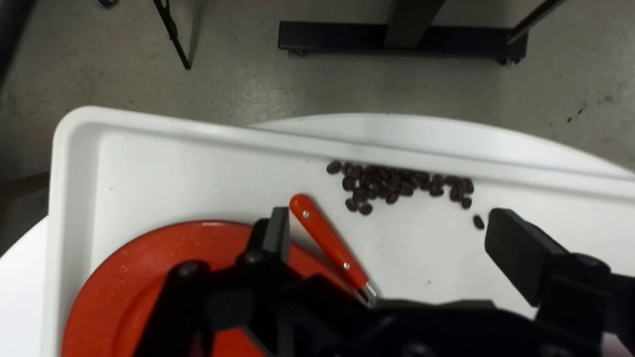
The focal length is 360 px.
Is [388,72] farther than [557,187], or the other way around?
[388,72]

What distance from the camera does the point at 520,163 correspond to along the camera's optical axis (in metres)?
0.260

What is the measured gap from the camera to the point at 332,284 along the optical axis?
97 millimetres

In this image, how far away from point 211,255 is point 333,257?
93mm

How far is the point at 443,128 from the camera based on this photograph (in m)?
0.270

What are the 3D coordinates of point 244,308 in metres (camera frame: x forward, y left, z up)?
(0.116, 0.023, -0.041)

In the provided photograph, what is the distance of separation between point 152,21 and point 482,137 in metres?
1.094

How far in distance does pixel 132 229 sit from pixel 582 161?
1.109 ft

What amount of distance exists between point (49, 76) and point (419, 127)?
50.23 inches

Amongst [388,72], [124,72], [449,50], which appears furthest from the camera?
[124,72]

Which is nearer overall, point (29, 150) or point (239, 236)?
point (239, 236)

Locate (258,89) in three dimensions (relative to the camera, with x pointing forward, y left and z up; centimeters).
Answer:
(104.2, 16.6, 25.5)

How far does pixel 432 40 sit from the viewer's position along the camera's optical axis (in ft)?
2.939

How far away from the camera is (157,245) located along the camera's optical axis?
0.276m

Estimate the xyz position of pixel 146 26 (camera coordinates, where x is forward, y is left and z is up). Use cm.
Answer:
(107.3, 50.1, 44.8)

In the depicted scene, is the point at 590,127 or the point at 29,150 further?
the point at 29,150

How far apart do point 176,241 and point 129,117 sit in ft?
0.317

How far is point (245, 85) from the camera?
1046 mm

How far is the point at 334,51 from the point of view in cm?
94.1

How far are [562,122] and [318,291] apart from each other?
1.068 m

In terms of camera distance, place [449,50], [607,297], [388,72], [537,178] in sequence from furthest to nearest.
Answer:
[388,72] > [449,50] > [537,178] > [607,297]

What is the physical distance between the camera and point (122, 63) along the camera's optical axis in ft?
3.588

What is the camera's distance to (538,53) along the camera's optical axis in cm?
93.1
